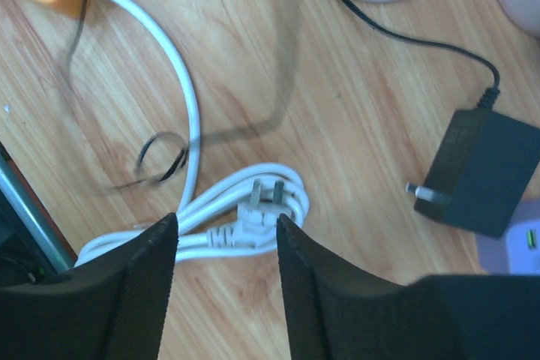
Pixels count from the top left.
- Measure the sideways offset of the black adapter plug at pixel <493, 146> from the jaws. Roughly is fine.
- The TCP must translate sideways to align with the black adapter plug at pixel <493, 146>, by 16 centimetres right.
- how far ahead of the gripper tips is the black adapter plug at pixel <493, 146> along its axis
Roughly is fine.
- In the gripper's forward direction, the gap from the tips to the black adapter plug at pixel <493, 146> measures 6 centimetres.
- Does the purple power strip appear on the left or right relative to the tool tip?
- Relative to my fingers, the purple power strip is on my right.
